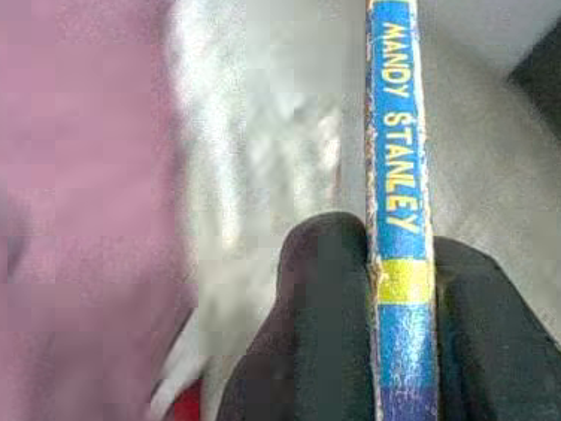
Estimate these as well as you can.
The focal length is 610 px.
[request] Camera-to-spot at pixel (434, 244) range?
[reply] 87 millimetres.
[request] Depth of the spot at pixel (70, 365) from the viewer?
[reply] 196 millimetres.
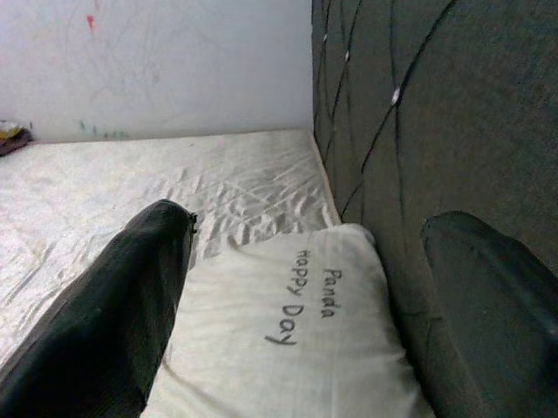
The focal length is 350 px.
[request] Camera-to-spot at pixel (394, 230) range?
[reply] 436 millimetres.
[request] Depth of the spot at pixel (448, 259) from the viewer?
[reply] 90 millimetres.
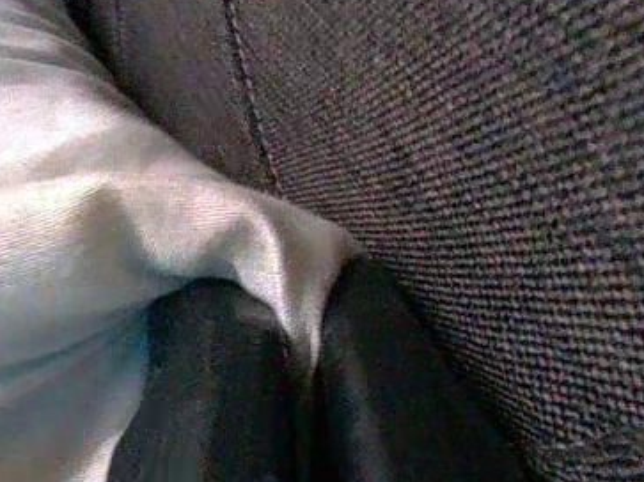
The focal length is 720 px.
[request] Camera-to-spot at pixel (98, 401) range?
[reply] 84 millimetres.
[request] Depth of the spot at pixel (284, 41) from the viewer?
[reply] 104 millimetres.
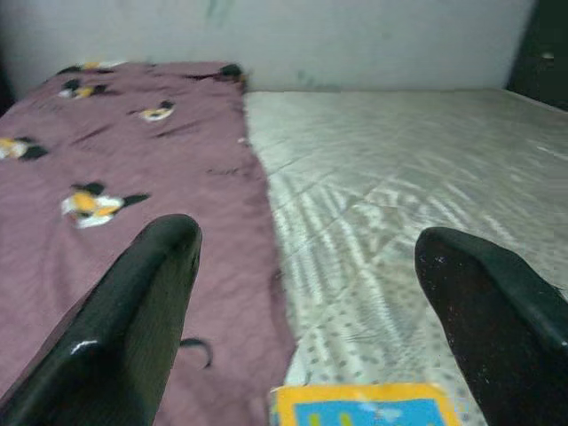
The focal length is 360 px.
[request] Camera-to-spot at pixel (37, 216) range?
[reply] 524 millimetres.
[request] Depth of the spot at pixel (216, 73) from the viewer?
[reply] 1124 millimetres.
